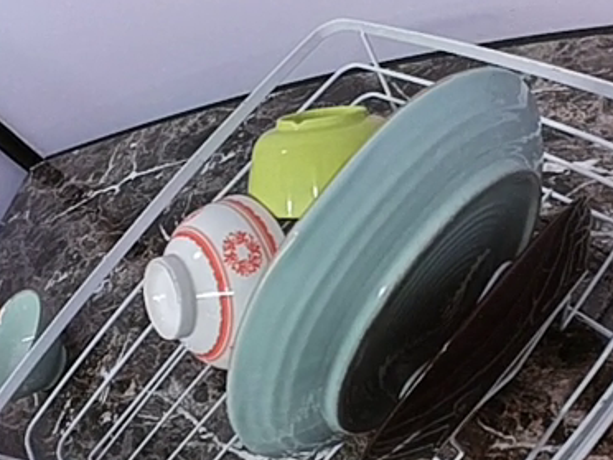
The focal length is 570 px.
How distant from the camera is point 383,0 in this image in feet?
1.656

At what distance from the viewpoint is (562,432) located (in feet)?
0.878

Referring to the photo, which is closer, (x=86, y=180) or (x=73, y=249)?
(x=73, y=249)

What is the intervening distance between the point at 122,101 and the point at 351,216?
0.668 m

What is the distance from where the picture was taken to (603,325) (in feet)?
0.945

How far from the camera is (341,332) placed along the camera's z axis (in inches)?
7.06

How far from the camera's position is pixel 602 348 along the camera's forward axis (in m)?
0.281

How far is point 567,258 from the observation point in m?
0.195

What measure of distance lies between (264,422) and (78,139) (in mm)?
802

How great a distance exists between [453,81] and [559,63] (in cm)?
30.2

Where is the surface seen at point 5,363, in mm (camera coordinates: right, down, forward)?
(-315, 133, 521)

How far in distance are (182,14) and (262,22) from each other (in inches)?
3.78

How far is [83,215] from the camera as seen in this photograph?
688 millimetres

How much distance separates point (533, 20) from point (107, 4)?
461 mm

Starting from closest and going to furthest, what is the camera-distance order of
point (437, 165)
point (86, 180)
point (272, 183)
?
point (437, 165), point (272, 183), point (86, 180)

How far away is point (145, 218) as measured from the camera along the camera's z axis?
37.8cm

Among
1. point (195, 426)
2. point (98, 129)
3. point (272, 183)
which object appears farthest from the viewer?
point (98, 129)

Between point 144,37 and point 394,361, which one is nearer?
point 394,361

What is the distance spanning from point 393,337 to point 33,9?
665 millimetres

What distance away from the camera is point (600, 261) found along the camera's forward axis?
0.311 metres

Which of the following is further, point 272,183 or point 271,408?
point 272,183

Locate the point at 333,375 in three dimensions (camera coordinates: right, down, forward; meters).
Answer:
(0.009, 0.049, 0.188)

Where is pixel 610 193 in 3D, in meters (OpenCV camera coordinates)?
(0.198, -0.027, 0.332)
